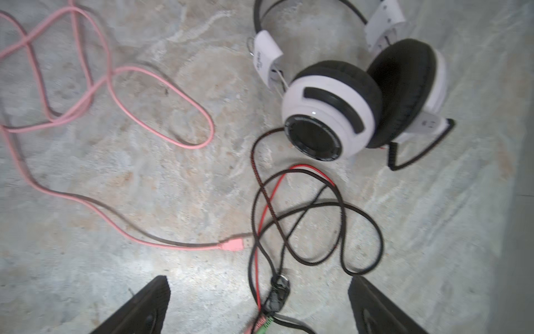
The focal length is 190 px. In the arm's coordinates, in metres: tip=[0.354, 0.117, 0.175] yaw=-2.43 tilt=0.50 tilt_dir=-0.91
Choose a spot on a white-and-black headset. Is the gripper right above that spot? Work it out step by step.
White-and-black headset: at (349, 109)
Going straight down, the gripper lands at: (252, 226)
Offset right in the picture ≈ 0.082 m
Offset up in the picture ≈ 0.107 m
Picture right, in the arm's axes = (cos(yaw), sin(yaw)) = (cos(-2.43), sin(-2.43)) = (-0.757, -0.653)
Picture up, in the arm's axes = (-sin(yaw), cos(yaw)) = (0.653, -0.757)
Move = offset right × picture right + offset up × picture up = 0.082 × (-0.757, -0.653) + 0.107 × (0.653, -0.757) = (0.008, -0.135) m
Goal = tip + move = (0.354, 0.117) + (0.008, -0.135) = (0.362, -0.018) m
Length of the move = √(0.008² + (-0.135)²) = 0.135 m
Lined up (within 0.02 m)? 0.135 ≥ 0.02, so no
